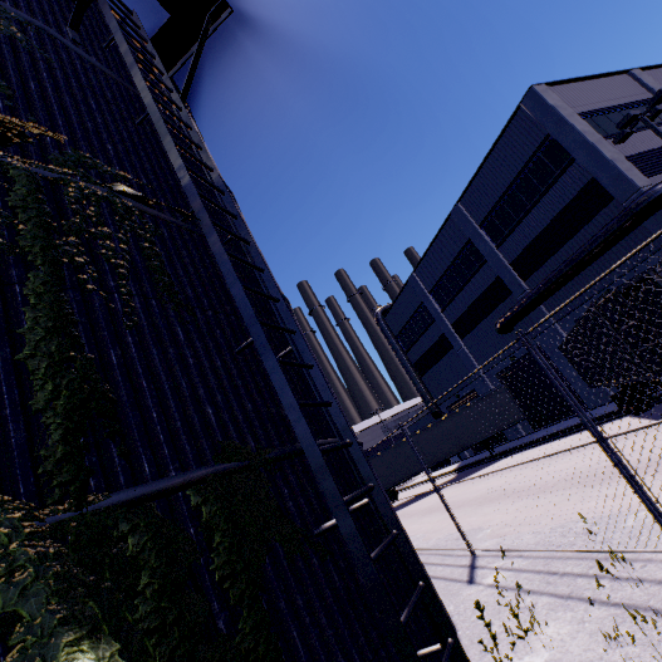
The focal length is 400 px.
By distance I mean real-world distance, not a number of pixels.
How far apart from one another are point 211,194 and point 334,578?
5.96 metres

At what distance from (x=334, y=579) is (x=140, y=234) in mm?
3829

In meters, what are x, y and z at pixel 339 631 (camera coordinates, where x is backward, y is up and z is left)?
(-3.26, -2.41, -0.06)

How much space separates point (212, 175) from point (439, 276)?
27.9m

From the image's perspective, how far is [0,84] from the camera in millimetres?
3722

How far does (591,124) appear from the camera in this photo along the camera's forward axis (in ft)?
68.0

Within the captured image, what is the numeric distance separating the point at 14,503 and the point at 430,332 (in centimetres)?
3488

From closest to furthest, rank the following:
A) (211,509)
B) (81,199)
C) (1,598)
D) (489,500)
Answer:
(1,598) → (211,509) → (81,199) → (489,500)

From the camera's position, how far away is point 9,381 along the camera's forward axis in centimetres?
245

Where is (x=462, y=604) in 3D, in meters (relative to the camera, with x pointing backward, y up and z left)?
(-6.75, -4.48, -2.14)

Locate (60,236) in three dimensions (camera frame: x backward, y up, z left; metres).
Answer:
(-3.38, 0.82, 2.36)

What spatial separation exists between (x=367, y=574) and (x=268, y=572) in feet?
2.90

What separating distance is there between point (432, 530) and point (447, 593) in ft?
24.1

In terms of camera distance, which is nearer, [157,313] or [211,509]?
[211,509]

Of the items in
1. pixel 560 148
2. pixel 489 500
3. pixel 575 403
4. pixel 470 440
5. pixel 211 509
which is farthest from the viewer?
pixel 470 440

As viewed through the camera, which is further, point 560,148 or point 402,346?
point 402,346

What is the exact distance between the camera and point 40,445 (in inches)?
93.6

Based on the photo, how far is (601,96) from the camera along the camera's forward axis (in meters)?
22.1

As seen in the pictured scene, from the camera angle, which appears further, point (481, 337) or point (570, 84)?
point (481, 337)

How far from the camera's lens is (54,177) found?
3.68m

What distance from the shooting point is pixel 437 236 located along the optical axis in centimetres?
3063

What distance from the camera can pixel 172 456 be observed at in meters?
2.95

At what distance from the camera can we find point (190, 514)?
110 inches
